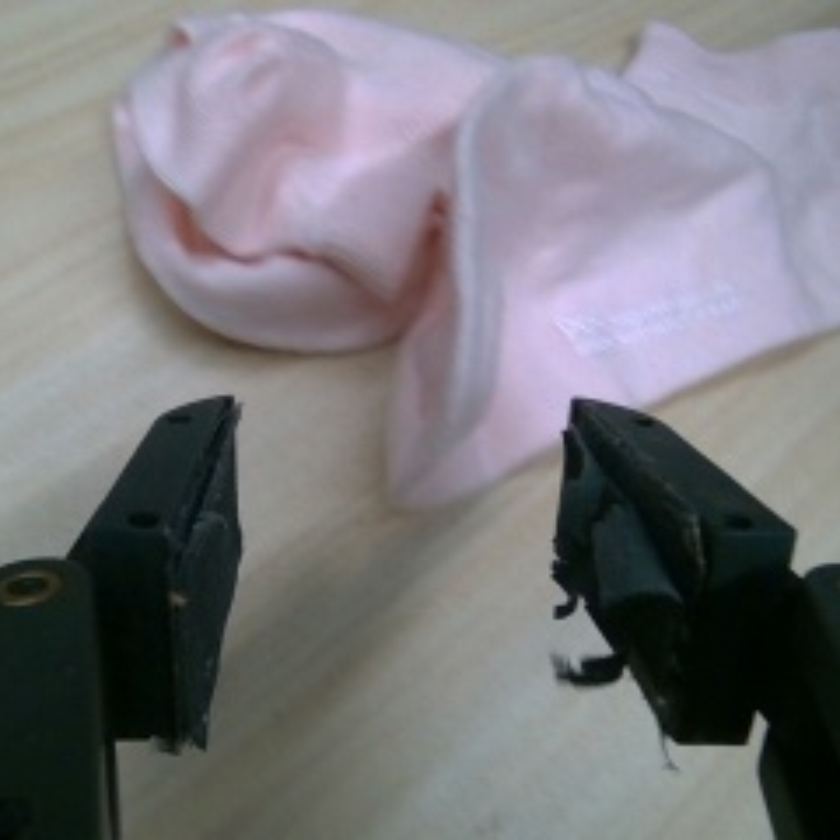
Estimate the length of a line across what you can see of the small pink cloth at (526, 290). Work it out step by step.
Real size ~ 7.4 cm
Opposite edges: (520, 464), (536, 62)
Size in pixels = sqrt((536 - 520)**2 + (464 - 62)**2) = 402 px
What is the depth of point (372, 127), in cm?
15.4
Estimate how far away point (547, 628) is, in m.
0.137
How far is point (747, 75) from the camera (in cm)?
20.9
